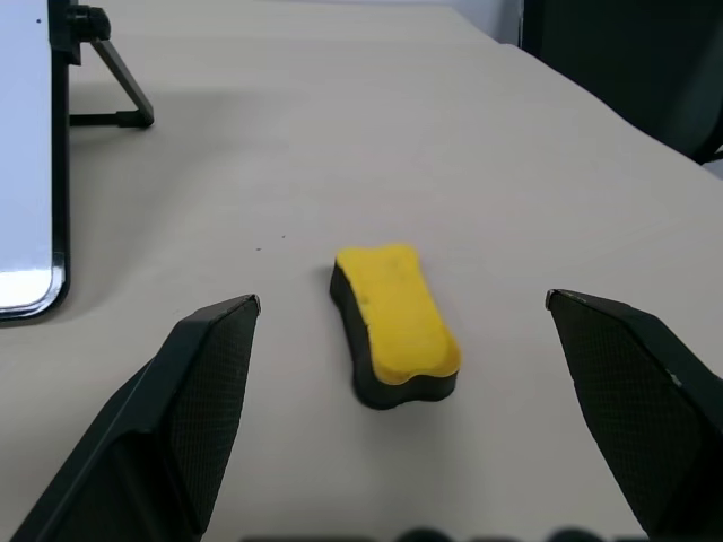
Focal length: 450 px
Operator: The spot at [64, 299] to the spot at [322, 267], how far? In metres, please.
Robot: About 0.105 metres apart.
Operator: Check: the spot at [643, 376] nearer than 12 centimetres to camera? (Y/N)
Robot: Y
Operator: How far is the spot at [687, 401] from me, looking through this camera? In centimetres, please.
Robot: Somewhere near 6.1 centimetres.
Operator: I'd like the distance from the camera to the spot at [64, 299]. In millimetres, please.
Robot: The depth is 174 millimetres.
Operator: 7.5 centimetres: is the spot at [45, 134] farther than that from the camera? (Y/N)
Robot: Y
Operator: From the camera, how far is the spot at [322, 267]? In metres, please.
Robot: Its depth is about 0.204 metres.
